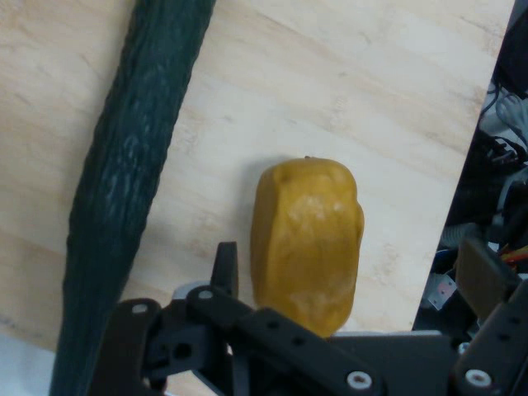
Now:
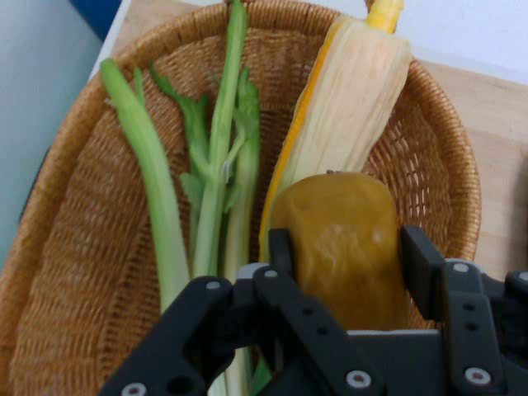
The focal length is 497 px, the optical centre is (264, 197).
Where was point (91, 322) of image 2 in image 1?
out of view
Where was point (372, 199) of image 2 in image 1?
moved
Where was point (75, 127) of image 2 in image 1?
out of view
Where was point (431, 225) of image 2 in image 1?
out of view
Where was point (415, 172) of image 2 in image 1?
out of view
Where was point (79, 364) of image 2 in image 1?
out of view
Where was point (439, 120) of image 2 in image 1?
out of view
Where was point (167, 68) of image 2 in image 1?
out of view
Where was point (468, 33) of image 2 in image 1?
out of view
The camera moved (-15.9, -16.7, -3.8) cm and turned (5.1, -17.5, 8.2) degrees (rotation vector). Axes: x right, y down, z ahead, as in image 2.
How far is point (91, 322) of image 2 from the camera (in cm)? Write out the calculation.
Match in image 1: out of view, so can't triangulate
Estimated depth ≈ 34.0 cm
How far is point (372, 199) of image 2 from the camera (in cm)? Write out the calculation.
Match in image 1: it moved, so can't triangulate
Estimated depth ≈ 19.1 cm
